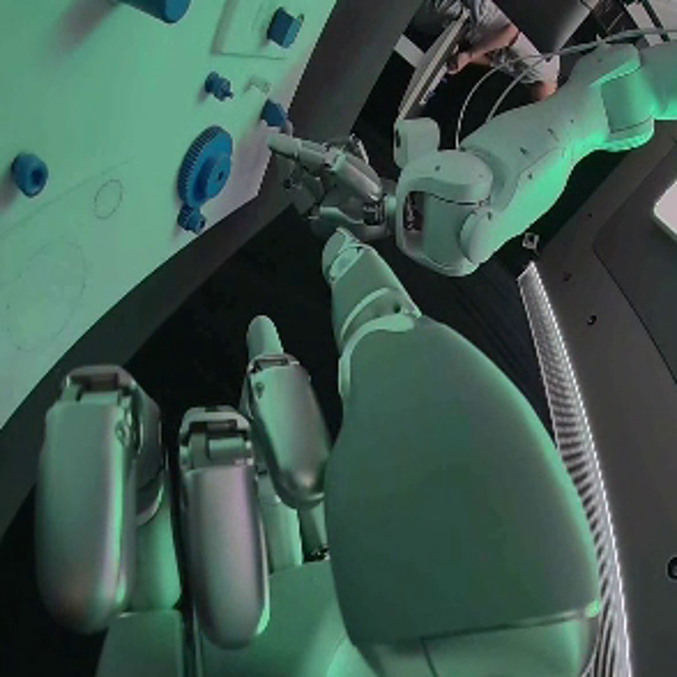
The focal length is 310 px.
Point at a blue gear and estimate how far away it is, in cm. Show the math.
Location: (208, 164)
Opposite edges: (186, 206), (224, 130)
Size in pixels = sqrt((224 - 186)**2 + (206 - 130)**2) = 85 px
Real size ~ 6.0 cm
Distance from the camera = focal length * real size / size in pixels = 310 * 6.0 / 85 = 21.9 cm
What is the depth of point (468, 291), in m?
1.902
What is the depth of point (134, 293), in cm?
24.7
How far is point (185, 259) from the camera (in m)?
0.313
